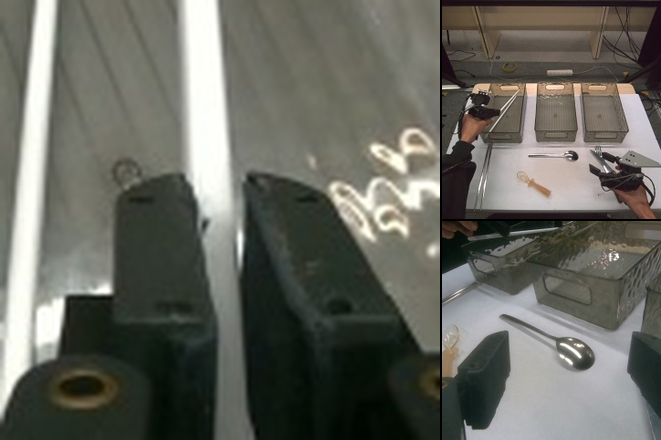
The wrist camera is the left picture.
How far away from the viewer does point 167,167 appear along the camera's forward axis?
0.199m

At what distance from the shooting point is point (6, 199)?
0.189m

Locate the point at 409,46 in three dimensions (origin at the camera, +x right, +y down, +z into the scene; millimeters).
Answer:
(44, -41, 210)

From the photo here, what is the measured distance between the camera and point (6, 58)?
0.659ft

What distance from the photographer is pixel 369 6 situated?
21.9 centimetres

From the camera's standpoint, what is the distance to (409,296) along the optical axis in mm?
199

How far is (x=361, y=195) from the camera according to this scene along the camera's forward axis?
0.674 ft

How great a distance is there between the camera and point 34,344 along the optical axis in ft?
0.587

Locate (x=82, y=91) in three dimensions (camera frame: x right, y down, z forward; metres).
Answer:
(-0.032, -0.030, 0.201)

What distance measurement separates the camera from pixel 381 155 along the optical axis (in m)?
0.210

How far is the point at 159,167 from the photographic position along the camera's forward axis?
0.198 metres

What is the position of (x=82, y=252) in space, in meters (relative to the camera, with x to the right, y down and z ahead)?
(-0.030, 0.007, 0.188)
